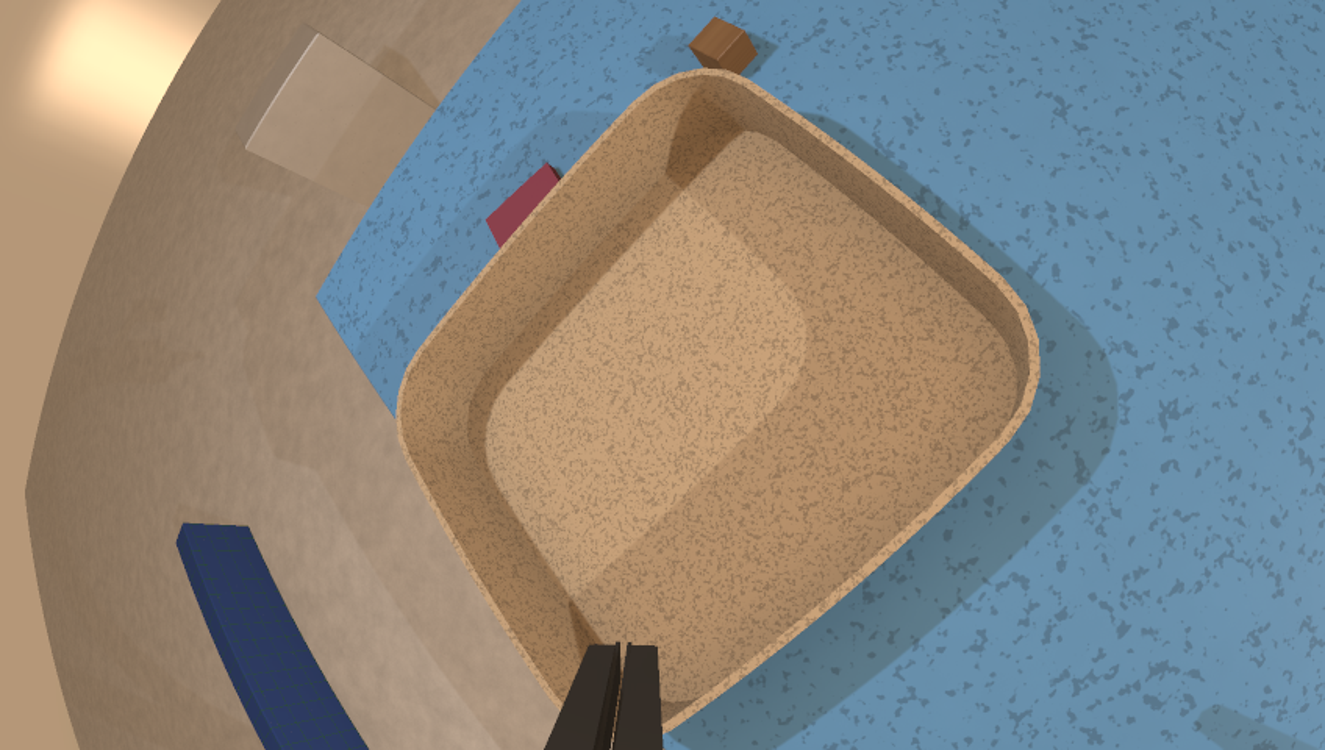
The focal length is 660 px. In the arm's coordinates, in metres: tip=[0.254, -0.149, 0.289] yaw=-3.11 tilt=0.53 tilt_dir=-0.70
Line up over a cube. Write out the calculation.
Cube: at (722, 47)
Going straight down, the gripper lands at: (849, 553)
Offset right in the image ≈ -0.051 m
Offset up in the image ≈ 0.305 m
Image right, in the arm's axes = (cos(yaw), sin(yaw)) = (cos(-3.11), sin(-3.11)) = (-1.000, -0.032)
Image up, in the arm's axes = (-sin(yaw), cos(yaw)) = (0.032, -1.000)
Move = offset right * image right + offset up * image up = -0.051 * (-1.000, -0.032) + 0.305 * (0.032, -1.000) = (0.061, -0.303) m
New position = tip + move = (0.254, -0.149) + (0.061, -0.303) = (0.315, -0.452) m
Length of the move = sqrt(0.061^2 + (-0.303)^2) = 0.309 m
Lined up before moving (within 0.02 m)? 0.309 >= 0.02, so no
